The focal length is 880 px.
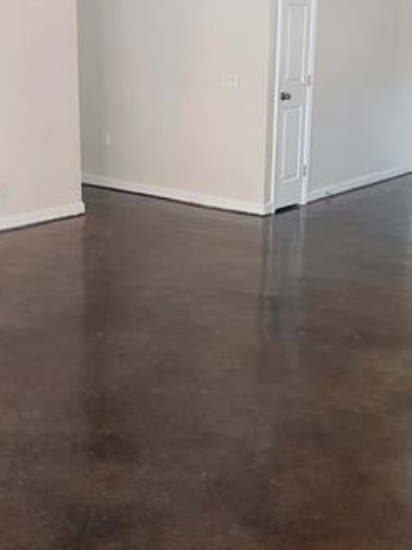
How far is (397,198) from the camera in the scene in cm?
788

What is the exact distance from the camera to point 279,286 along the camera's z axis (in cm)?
515

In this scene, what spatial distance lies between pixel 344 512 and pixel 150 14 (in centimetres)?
530

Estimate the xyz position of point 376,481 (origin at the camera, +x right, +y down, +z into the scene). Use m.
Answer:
(0.59, 0.71, 2.99)

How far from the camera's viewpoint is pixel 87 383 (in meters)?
3.76

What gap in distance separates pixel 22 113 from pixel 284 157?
2113 millimetres

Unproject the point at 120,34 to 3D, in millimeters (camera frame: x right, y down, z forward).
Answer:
(-701, -1993, 7367)

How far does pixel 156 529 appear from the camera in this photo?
2693 mm

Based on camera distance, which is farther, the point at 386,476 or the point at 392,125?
the point at 392,125

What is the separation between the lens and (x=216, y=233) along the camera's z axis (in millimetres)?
6354

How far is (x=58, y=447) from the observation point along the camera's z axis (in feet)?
10.5

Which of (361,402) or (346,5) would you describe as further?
(346,5)

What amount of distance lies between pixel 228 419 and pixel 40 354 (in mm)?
1061

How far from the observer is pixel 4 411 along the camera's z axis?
3491 millimetres

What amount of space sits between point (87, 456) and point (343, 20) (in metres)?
5.45

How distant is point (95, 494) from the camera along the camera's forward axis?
114 inches

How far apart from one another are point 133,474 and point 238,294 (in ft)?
6.81

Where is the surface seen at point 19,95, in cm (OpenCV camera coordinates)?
(-127, -123, 613)

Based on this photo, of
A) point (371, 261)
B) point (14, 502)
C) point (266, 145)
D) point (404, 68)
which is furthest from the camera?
point (404, 68)

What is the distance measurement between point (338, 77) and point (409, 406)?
4.63 metres

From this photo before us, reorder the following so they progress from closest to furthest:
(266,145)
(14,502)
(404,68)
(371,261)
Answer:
(14,502), (371,261), (266,145), (404,68)

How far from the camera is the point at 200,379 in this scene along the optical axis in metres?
3.81

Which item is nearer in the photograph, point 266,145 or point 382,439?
point 382,439
